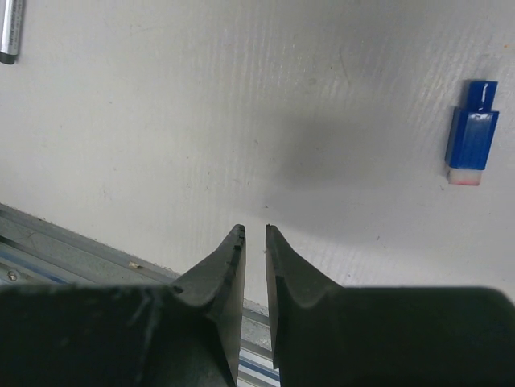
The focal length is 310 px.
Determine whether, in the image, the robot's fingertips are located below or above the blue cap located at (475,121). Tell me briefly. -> The robot's fingertips appear below the blue cap located at (475,121) in the image.
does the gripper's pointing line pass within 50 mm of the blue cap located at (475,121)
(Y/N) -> N
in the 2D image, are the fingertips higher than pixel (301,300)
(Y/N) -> Y.
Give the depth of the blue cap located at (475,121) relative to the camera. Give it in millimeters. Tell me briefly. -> 118 mm, roughly.
